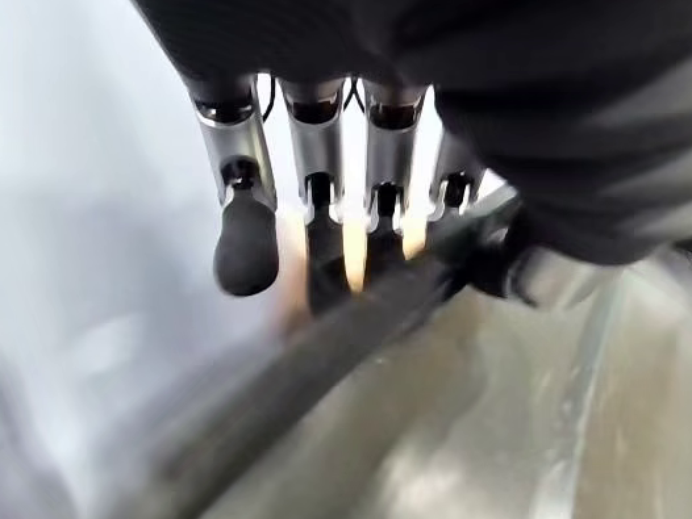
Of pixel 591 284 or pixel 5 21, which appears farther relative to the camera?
pixel 5 21

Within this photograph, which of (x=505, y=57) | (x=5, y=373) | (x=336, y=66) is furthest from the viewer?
(x=5, y=373)

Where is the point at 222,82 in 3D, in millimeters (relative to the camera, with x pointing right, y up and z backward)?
(-29, 42, -101)

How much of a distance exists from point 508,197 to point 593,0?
0.371ft

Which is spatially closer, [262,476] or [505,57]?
[505,57]

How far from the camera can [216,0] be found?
6.7 centimetres

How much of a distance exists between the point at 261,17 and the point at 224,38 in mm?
11

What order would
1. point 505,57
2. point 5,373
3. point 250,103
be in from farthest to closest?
point 5,373 → point 250,103 → point 505,57

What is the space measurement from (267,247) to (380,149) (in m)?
0.050

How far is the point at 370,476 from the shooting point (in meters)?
0.152

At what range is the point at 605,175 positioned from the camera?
2.42 inches

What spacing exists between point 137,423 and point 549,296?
6.72 inches

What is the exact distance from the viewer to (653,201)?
63 mm

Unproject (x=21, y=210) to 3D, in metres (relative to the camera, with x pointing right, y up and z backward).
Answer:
(-0.146, 0.022, -0.189)

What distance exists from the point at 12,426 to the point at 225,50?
17.7cm

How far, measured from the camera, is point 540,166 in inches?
2.65

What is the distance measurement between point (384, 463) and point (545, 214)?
11.7cm

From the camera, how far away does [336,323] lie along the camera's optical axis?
0.431ft

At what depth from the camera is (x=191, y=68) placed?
3.40 inches

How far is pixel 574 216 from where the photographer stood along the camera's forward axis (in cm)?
7.6

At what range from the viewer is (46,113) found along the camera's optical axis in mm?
200

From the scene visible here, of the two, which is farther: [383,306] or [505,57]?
[383,306]

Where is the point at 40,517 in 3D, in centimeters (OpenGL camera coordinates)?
(-11.4, -9.7, -14.9)
